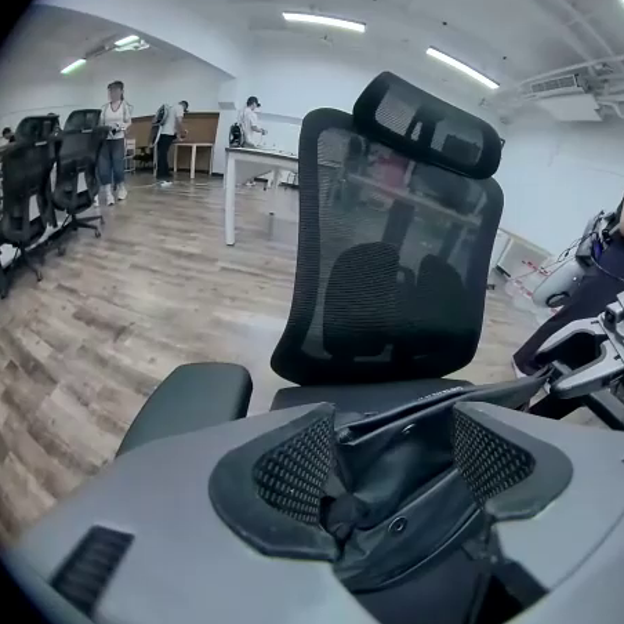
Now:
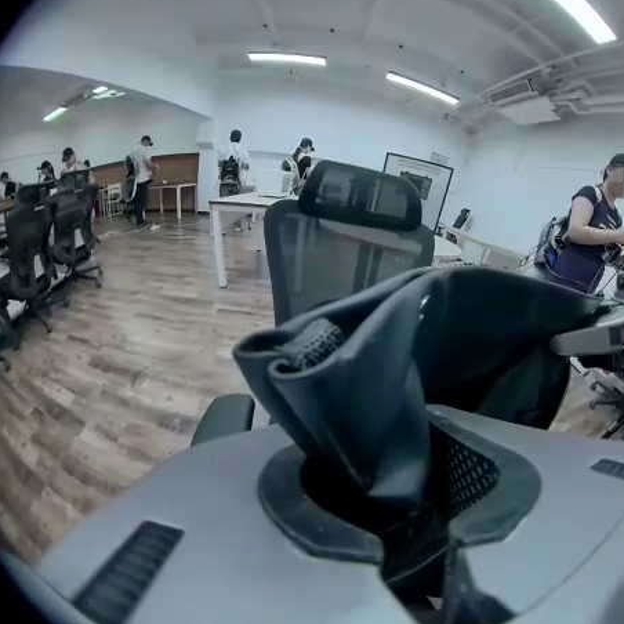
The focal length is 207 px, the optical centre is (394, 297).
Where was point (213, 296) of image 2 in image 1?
[218, 253]
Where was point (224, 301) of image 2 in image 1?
[229, 260]
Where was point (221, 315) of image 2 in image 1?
[224, 274]
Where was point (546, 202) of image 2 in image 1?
[578, 203]
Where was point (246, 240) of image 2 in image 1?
[260, 203]
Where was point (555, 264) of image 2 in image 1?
[601, 258]
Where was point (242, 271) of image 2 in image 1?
[252, 231]
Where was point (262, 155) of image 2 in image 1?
[284, 119]
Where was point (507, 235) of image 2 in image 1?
[534, 231]
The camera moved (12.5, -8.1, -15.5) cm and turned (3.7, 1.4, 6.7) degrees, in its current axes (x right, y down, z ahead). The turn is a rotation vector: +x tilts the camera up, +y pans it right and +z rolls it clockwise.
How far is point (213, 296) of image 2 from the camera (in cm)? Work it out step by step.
In image 1: (218, 253)
Lens distortion: too large to triangulate
Estimated depth ~ 143.5 cm
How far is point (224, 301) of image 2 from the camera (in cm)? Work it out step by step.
In image 1: (229, 260)
Lens distortion: too large to triangulate
Estimated depth ~ 142.1 cm
